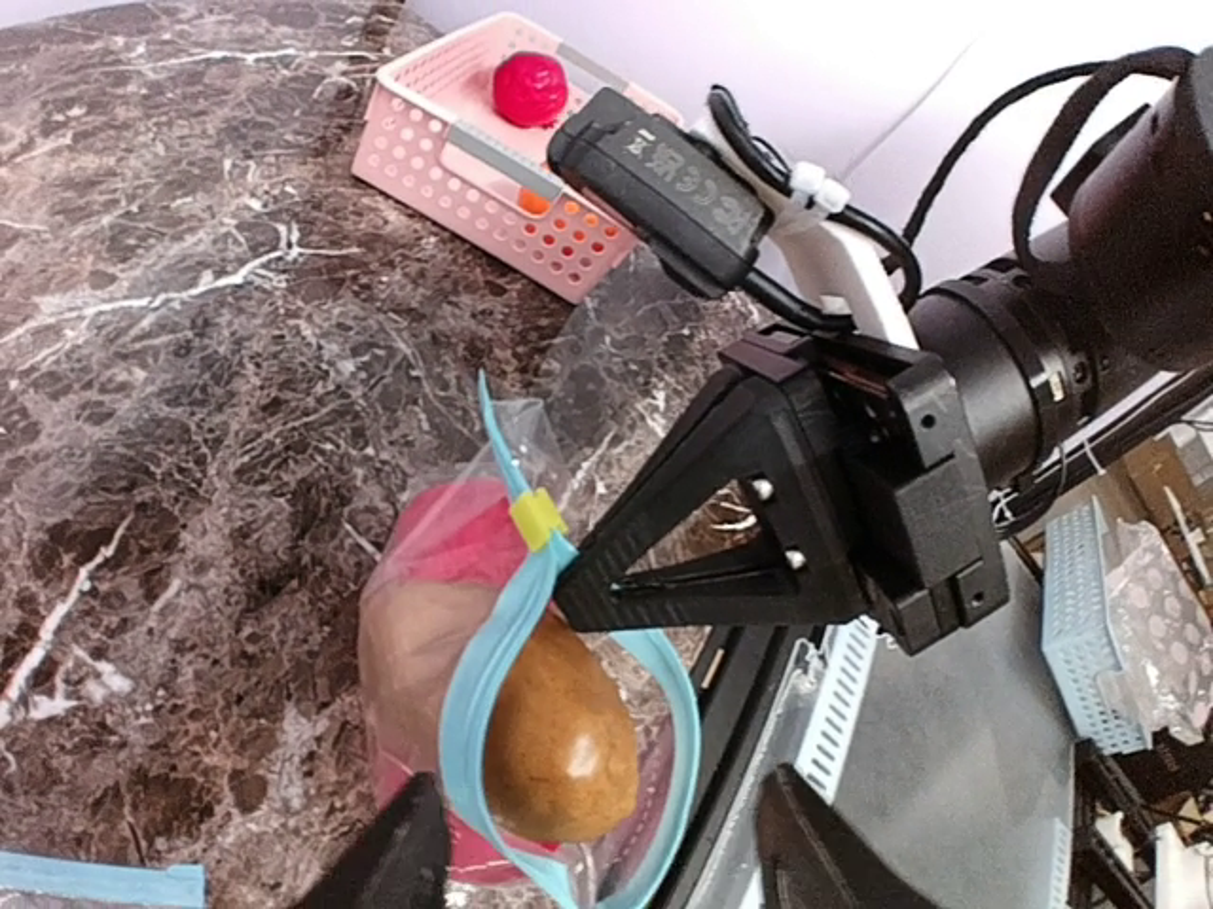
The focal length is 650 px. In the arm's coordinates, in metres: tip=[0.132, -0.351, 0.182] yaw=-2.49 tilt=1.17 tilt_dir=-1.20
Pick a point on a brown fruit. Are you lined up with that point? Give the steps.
Brown fruit: at (561, 766)
Going straight down, the gripper lands at: (471, 824)
Gap right in the picture ≈ 0.018 m
Gap up in the picture ≈ 0.015 m
Picture right, in the arm's axes = (cos(yaw), sin(yaw)) = (cos(-2.49), sin(-2.49)) = (-0.795, -0.606)
Picture up, in the arm's axes = (-sin(yaw), cos(yaw)) = (0.606, -0.795)
Move = gap right · picture right + gap up · picture up = 0.018 · (-0.795, -0.606) + 0.015 · (0.606, -0.795) = (-0.005, -0.023) m
Target = tip + move = (0.132, -0.351) + (-0.005, -0.023) = (0.127, -0.374) m
Length of the move = √((-0.005)² + (-0.023)²) = 0.024 m
Lined up (within 0.02 m)? 0.024 ≥ 0.02, so no
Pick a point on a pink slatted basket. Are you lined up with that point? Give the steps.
Pink slatted basket: at (436, 146)
Going straight down, the gripper lands at: (471, 824)
Gap right in the picture ≈ -0.049 m
Gap up in the picture ≈ 0.373 m
Picture right, in the arm's axes = (cos(yaw), sin(yaw)) = (cos(-2.49), sin(-2.49)) = (-0.795, -0.606)
Picture up, in the arm's axes = (-sin(yaw), cos(yaw)) = (0.606, -0.795)
Move = gap right · picture right + gap up · picture up = -0.049 · (-0.795, -0.606) + 0.373 · (0.606, -0.795) = (0.265, -0.267) m
Target = tip + move = (0.132, -0.351) + (0.265, -0.267) = (0.397, -0.618) m
Length of the move = √(0.265² + (-0.267)²) = 0.376 m
Lined up (within 0.02 m)? 0.376 ≥ 0.02, so no
